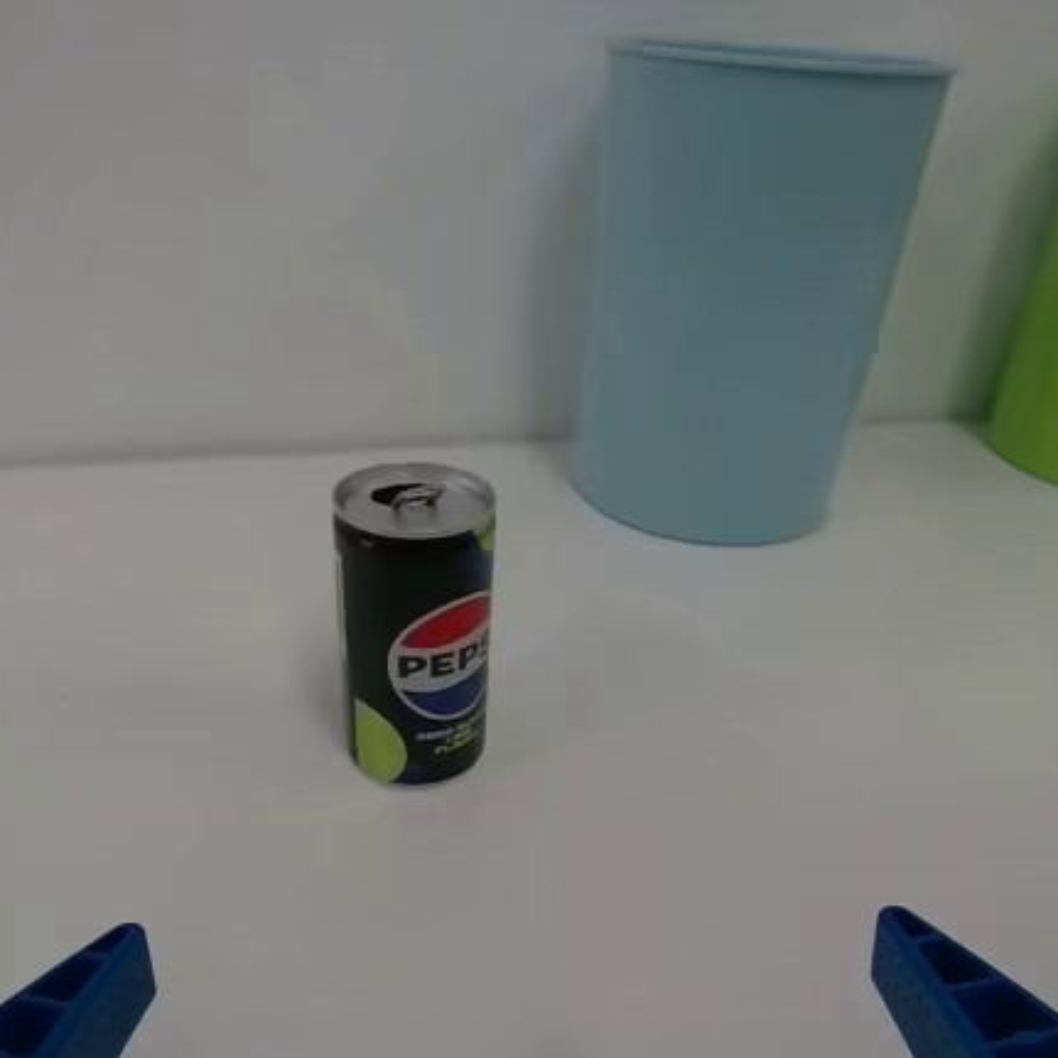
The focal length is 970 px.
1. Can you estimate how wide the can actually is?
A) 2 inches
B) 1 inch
A) 2 inches
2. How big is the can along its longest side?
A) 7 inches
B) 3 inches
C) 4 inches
C) 4 inches
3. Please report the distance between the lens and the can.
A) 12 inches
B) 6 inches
A) 12 inches
